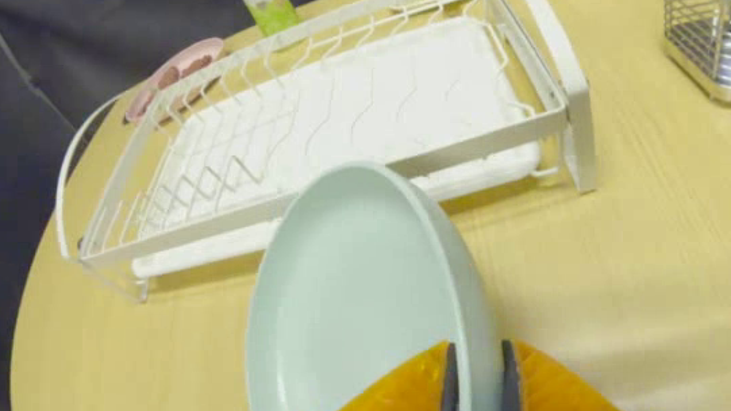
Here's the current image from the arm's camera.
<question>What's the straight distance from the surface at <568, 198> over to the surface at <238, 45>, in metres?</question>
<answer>0.658 metres.</answer>
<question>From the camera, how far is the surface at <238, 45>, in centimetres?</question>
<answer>70.4 centimetres.</answer>
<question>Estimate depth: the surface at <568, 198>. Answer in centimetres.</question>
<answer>25.7 centimetres.</answer>
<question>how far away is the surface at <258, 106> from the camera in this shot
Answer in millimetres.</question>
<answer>484 millimetres.</answer>
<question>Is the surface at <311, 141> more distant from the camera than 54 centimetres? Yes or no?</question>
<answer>No.</answer>
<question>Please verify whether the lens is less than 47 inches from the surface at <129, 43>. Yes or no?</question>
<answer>Yes.</answer>
